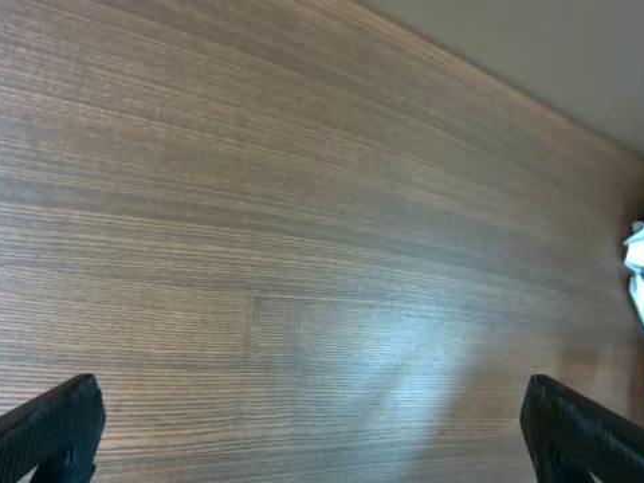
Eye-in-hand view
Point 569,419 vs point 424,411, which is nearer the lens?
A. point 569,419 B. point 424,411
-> A
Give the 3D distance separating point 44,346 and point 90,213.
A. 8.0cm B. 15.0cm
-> A
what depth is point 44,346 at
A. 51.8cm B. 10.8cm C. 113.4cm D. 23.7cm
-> D
